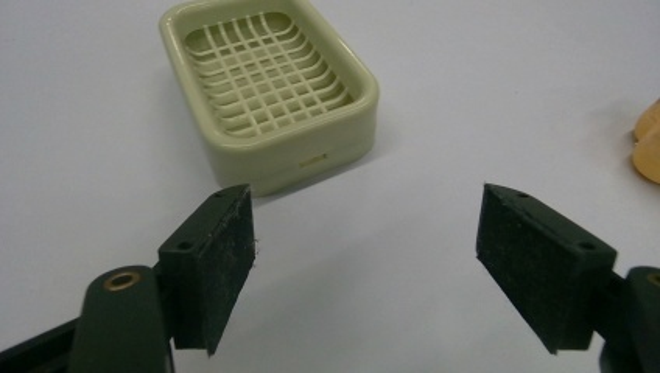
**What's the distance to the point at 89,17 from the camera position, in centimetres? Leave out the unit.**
24.0

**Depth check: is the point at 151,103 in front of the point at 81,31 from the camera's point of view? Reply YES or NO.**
YES

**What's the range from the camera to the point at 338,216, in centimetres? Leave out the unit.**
15.7

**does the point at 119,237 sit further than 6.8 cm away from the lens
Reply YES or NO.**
YES

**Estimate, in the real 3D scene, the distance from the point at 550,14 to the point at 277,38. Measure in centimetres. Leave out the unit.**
21.3

